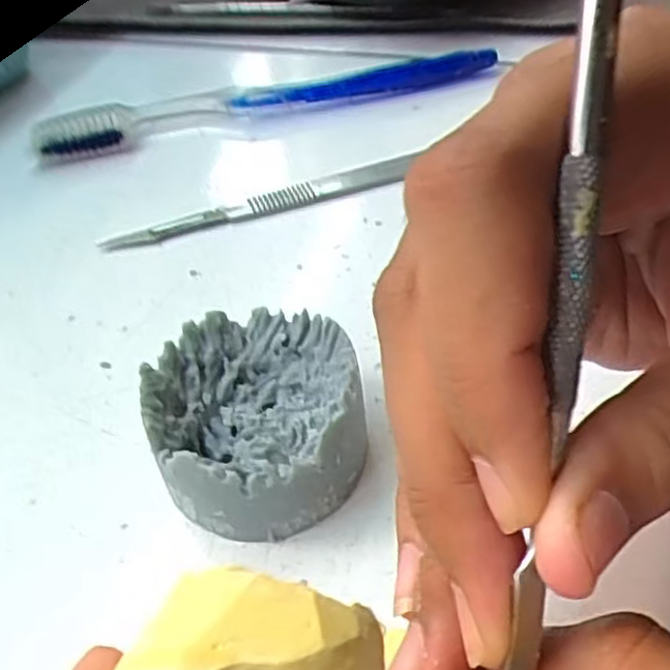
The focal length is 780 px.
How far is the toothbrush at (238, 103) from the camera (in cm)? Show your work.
Opposite edges: (30, 143), (495, 51)
Physical size parallel to the image plane ≈ 19.2 cm
Apparent size = √((495 - 30)² + (143 - 51)²) = 474 px
Distance from the camera = focal length · physical size / apparent size = 780 · 19.2 / 474 = 31.6 cm
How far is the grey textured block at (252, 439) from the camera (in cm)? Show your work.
Opposite edges: (257, 308), (255, 542)
Physical size parallel to the image plane ≈ 5.7 cm
Apparent size = √((257 - 255)² + (542 - 308)²) = 234 px
Distance from the camera = focal length · physical size / apparent size = 780 · 5.7 / 234 = 19.0 cm
